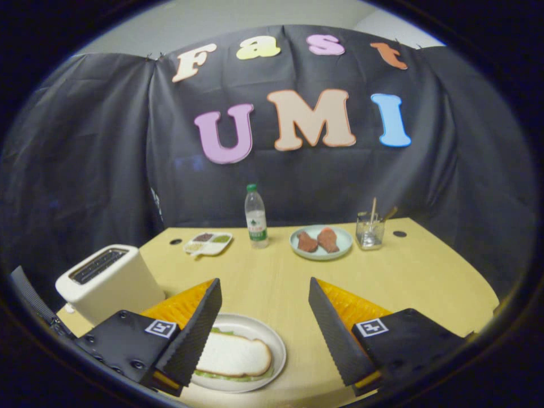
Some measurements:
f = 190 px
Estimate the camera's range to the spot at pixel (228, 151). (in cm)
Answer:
About 85.3 cm
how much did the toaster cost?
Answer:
can't tell from the photo
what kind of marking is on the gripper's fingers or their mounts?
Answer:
black and white square tags
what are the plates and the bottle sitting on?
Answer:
a light wooden table
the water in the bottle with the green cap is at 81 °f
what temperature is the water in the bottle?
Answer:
the water in the bottle is at 81 °f.
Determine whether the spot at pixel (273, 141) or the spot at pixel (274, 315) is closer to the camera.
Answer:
The spot at pixel (274, 315)
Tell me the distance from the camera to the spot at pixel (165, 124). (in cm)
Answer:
About 81.3 cm
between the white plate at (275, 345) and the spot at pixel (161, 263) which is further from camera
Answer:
The spot at pixel (161, 263)
